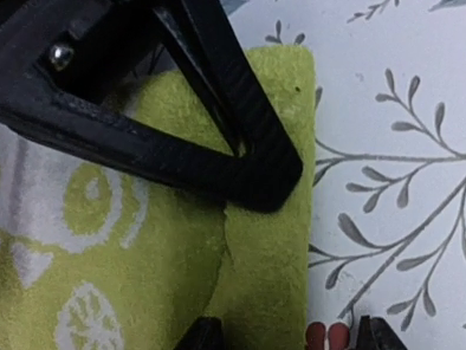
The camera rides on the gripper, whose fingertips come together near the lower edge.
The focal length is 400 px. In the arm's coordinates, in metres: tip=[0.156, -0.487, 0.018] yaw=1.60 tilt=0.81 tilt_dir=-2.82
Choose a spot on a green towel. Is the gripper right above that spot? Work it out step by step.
Green towel: at (88, 303)
Going straight down, the gripper lands at: (293, 333)
Gap right in the image ≈ -0.070 m
Gap up in the image ≈ 0.002 m
Image right, in the arm's axes = (cos(yaw), sin(yaw)) = (cos(1.60), sin(1.60)) = (-0.029, 1.000)
Image up, in the arm's axes = (-sin(yaw), cos(yaw)) = (-1.000, -0.029)
Move = gap right * image right + gap up * image up = -0.070 * (-0.029, 1.000) + 0.002 * (-1.000, -0.029) = (0.000, -0.070) m
Goal = tip + move = (0.156, -0.487) + (0.000, -0.070) = (0.156, -0.557) m
Distance to move = sqrt(0.000^2 + (-0.070)^2) = 0.070 m
Lined up (within 0.02 m)? 0.070 >= 0.02, so no
